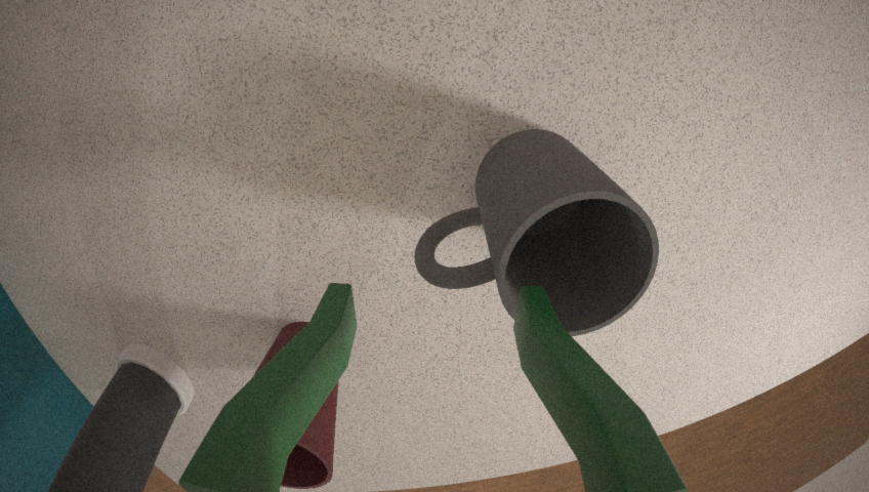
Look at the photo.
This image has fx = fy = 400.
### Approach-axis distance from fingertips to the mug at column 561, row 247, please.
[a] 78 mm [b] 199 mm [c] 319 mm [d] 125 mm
[a]

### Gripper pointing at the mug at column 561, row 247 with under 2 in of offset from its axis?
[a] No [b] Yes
[a]

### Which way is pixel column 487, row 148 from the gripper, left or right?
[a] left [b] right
[b]

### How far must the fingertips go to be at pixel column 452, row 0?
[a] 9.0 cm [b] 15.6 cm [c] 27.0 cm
[b]

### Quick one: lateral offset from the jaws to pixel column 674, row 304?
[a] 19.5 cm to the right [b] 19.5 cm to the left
[a]

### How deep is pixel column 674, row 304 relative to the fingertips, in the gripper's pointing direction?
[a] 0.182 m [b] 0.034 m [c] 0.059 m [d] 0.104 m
[d]

